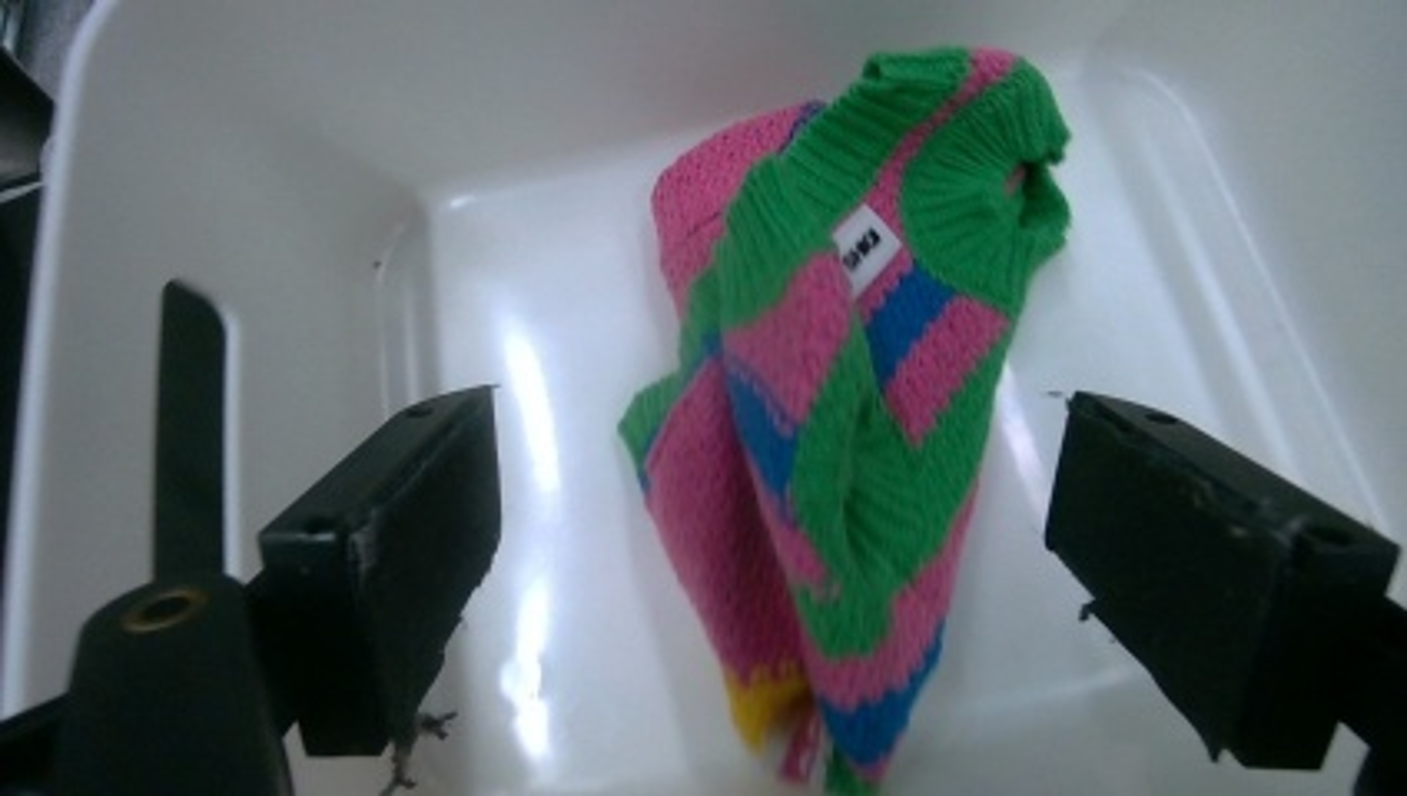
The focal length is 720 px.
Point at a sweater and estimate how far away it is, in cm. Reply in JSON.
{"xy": [837, 412], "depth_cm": 14.3}
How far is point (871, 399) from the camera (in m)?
0.164
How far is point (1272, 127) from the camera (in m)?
0.197
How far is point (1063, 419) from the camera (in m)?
0.193
